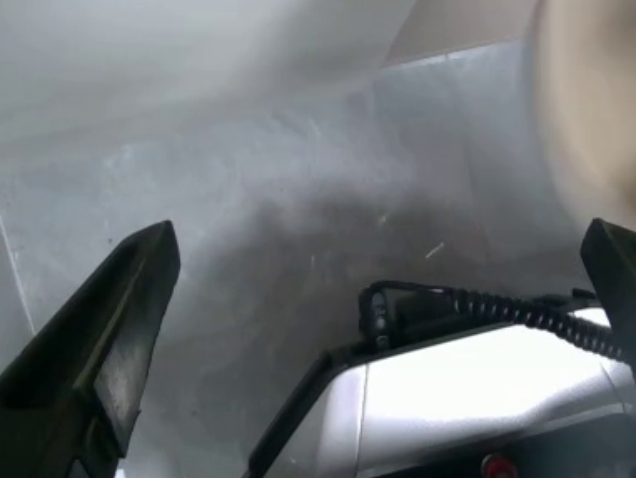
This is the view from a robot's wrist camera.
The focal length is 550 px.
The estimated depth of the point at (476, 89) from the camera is 64.7 cm.
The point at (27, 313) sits 63.5 cm from the camera.
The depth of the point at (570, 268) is 67.2 cm.
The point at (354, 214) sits 64.9 cm from the camera.
